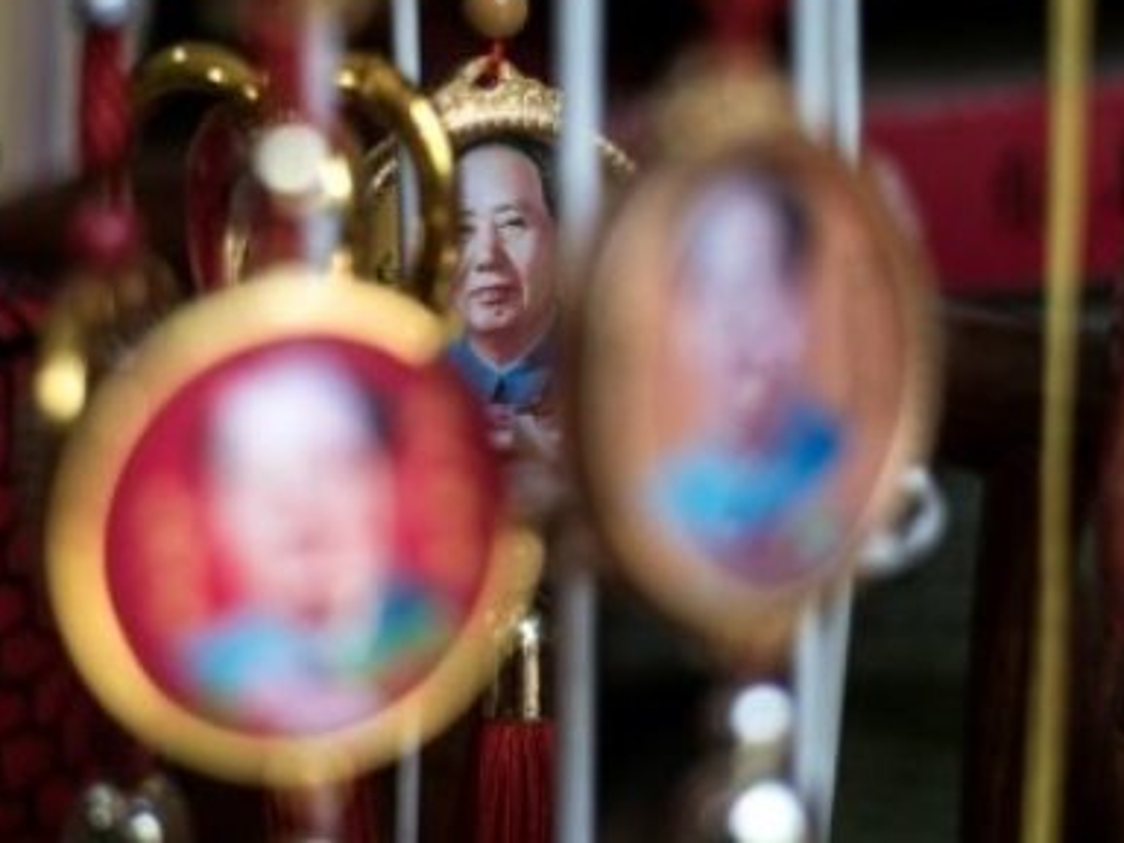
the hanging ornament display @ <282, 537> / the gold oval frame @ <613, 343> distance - 4 centimeters
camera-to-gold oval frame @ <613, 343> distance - 45 centimeters
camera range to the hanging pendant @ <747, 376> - 46 centimeters
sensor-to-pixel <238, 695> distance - 45 centimeters
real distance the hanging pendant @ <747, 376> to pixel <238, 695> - 6 centimeters
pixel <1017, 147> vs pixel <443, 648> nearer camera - Pixel <443, 648>
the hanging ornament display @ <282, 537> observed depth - 45 centimeters
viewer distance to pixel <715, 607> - 46 centimeters
